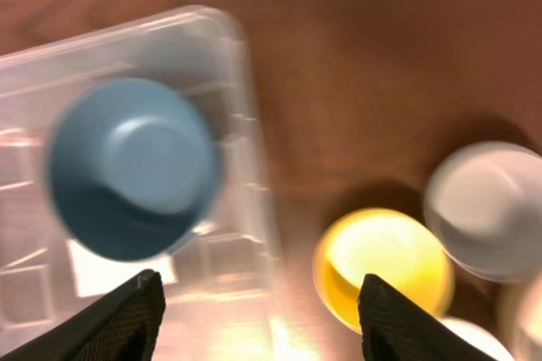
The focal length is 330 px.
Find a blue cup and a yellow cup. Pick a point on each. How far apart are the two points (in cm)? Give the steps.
Blue cup: pixel (133, 164), depth: about 35.7 cm
Yellow cup: pixel (376, 242), depth: about 34.8 cm
Difference across the image: about 27.6 cm
Depth difference = 35.7 - 34.8 = 0.9 cm
Straight-line distance = sqrt(difference across the image^2 + depth difference^2) = sqrt(27.6^2 + 0.9^2) = 27.6 cm
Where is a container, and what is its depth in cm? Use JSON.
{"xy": [22, 277], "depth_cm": 40.3}
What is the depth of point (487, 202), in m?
0.336
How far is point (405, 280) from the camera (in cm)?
34.4
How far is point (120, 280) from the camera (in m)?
0.383
